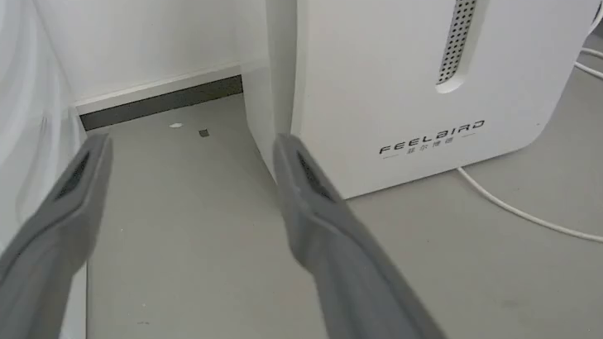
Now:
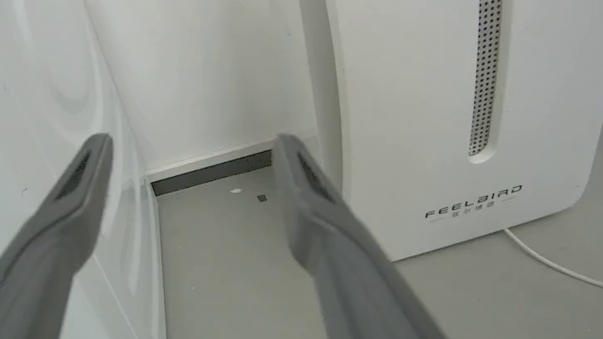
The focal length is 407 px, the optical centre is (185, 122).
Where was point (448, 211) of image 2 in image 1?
[404, 146]
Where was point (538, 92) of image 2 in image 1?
[522, 10]
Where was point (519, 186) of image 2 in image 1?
[482, 121]
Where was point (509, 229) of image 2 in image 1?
[463, 168]
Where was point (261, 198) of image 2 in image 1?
[203, 133]
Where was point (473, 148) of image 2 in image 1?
[441, 76]
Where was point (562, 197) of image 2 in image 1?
[521, 135]
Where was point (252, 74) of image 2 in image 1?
out of view
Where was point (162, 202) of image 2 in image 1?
[94, 137]
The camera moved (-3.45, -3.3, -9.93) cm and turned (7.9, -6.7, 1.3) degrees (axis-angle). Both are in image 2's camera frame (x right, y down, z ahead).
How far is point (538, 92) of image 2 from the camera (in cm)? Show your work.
Same point in image 1: (522, 10)
Lens distortion: too large to triangulate
Depth ≈ 48.2 cm
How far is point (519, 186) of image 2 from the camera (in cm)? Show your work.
Same point in image 1: (482, 121)
Lens distortion: too large to triangulate
Depth ≈ 56.0 cm
